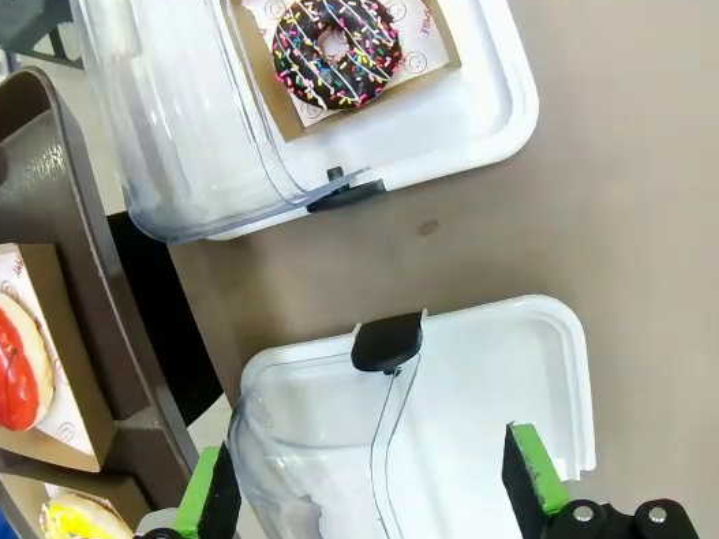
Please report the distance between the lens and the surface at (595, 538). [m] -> 0.082 m.
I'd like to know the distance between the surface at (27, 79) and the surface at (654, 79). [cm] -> 41.1 cm.
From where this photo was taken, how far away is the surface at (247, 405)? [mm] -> 449 mm.
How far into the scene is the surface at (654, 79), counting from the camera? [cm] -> 32.0 cm.
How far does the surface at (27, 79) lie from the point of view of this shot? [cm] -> 17.6 cm.
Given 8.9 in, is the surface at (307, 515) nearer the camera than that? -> No.
